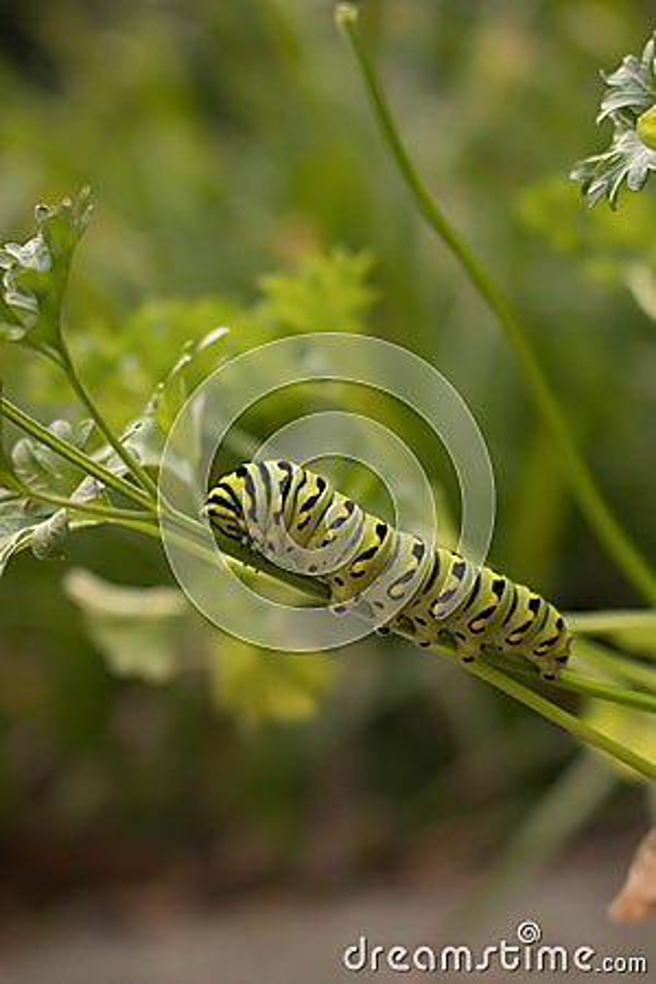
The z-distance from the camera to the green plant stem seen at (108, 429) is 256 millimeters.
